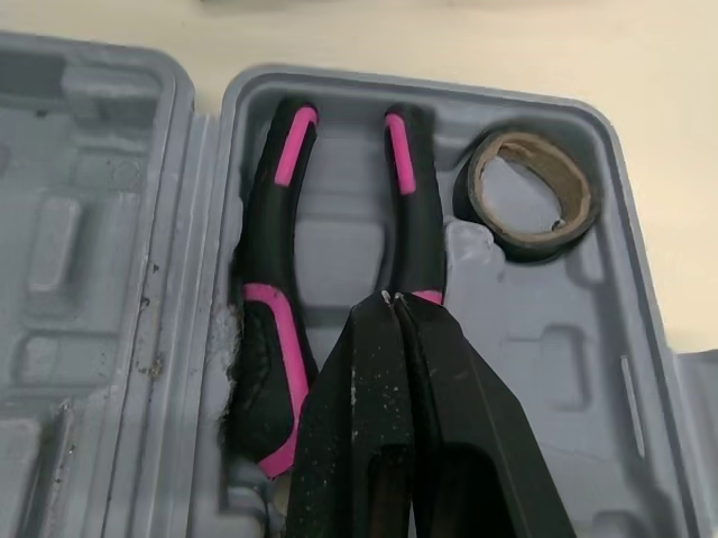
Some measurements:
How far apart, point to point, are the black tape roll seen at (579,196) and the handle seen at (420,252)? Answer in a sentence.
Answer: The distance separating the black tape roll seen at (579,196) and the handle seen at (420,252) is roughly 2 inches.
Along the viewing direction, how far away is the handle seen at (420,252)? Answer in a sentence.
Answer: The handle seen at (420,252) is at a depth of 4 inches.
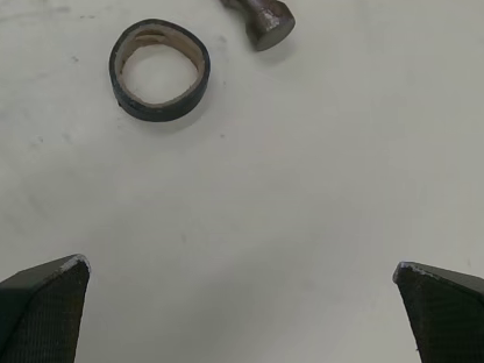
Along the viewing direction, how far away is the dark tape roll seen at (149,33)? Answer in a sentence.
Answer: The dark tape roll seen at (149,33) is at a depth of 8 inches.
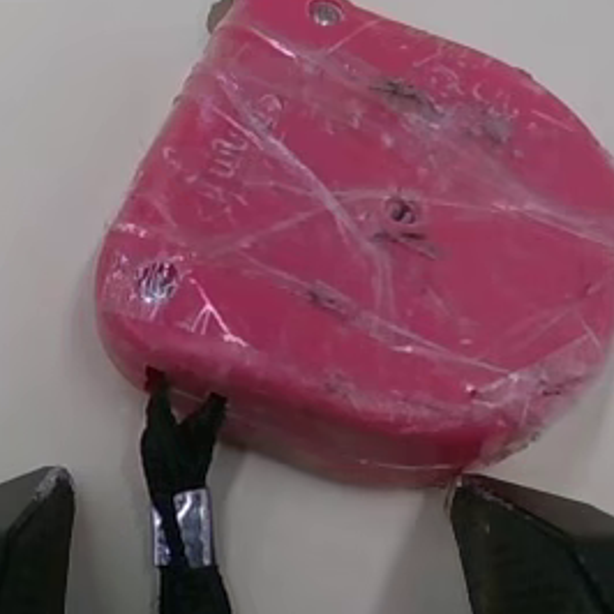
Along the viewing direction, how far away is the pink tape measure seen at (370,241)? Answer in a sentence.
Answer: The pink tape measure seen at (370,241) is at a depth of 4 inches.
